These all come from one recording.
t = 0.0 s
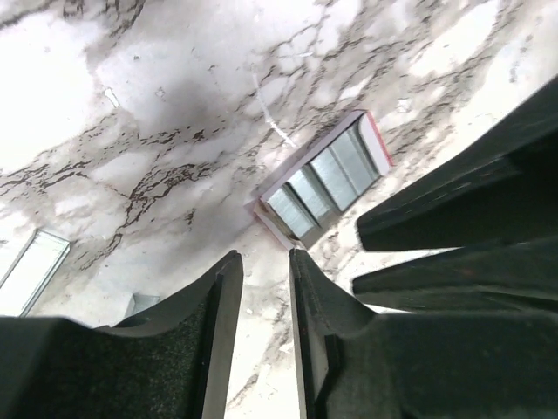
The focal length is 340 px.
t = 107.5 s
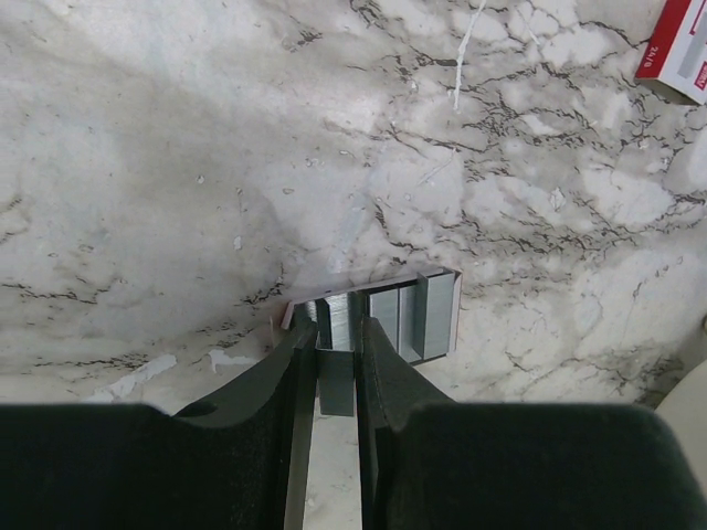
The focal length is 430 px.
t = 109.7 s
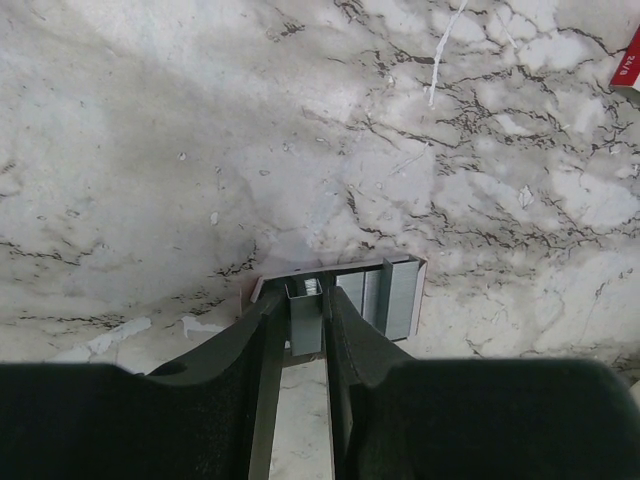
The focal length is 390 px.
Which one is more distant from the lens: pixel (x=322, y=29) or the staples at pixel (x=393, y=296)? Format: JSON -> {"answer": "staples at pixel (x=393, y=296)"}
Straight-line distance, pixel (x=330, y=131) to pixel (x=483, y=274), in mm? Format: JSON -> {"answer_mm": 109}
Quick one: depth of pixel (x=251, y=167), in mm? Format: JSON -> {"answer_mm": 136}
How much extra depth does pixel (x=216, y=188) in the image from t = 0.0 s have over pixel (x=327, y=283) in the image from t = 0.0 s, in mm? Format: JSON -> {"answer_mm": 52}
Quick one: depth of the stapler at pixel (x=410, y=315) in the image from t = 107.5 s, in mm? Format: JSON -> {"answer_mm": 171}
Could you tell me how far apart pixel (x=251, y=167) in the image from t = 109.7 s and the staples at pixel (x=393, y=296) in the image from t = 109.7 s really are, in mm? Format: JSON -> {"answer_mm": 80}
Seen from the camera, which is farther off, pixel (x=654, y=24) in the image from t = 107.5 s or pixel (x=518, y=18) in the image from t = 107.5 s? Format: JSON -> {"answer": "pixel (x=654, y=24) in the image from t = 107.5 s"}
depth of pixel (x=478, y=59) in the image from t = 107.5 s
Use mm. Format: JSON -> {"answer_mm": 155}
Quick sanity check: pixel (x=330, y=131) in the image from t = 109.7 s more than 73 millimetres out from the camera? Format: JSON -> {"answer": true}
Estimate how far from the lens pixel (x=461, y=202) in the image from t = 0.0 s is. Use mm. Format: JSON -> {"answer_mm": 87}
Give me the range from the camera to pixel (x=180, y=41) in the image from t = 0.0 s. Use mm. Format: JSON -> {"answer_mm": 127}
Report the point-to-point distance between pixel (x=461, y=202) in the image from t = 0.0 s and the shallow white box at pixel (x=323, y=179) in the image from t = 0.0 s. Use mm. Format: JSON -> {"answer_mm": 89}
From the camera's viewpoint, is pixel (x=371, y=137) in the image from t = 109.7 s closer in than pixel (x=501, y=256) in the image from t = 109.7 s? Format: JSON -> {"answer": true}
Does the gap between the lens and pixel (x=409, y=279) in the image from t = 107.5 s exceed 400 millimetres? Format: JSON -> {"answer": false}
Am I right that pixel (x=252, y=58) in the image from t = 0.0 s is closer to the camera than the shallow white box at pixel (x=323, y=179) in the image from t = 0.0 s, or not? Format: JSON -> {"answer": true}
